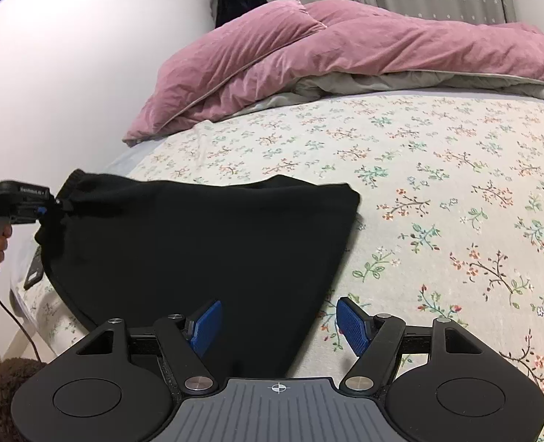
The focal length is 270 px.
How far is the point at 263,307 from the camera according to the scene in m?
0.197

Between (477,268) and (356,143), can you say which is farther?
(356,143)

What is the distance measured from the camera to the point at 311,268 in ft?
0.736

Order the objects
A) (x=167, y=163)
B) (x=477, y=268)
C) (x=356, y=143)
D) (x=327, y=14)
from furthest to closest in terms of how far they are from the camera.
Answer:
(x=327, y=14)
(x=167, y=163)
(x=356, y=143)
(x=477, y=268)

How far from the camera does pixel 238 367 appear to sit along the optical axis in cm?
16.0

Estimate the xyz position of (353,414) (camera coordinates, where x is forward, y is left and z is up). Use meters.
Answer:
(0.043, -0.016, -0.038)

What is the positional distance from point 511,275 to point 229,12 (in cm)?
257.2

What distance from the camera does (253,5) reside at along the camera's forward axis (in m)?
1.854

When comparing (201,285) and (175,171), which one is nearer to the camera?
(201,285)

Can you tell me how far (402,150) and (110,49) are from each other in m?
1.852

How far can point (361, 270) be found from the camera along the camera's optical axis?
0.729ft

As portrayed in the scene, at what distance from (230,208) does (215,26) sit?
243.7cm

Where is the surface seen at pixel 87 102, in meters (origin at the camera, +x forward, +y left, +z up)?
(1.239, 1.083, 0.716)

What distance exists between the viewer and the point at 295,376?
162 mm

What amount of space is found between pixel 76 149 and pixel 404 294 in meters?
1.654

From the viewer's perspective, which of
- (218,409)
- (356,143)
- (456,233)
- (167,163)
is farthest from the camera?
(167,163)

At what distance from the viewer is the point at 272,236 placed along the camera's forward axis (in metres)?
0.254

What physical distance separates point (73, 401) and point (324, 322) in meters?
0.180

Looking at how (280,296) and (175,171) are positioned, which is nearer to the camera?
(280,296)

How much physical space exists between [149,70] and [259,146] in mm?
1611

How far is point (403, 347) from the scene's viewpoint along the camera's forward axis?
79 millimetres

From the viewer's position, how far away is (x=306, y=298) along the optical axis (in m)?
0.204

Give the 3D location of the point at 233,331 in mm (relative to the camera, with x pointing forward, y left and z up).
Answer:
(182, 28, -77)
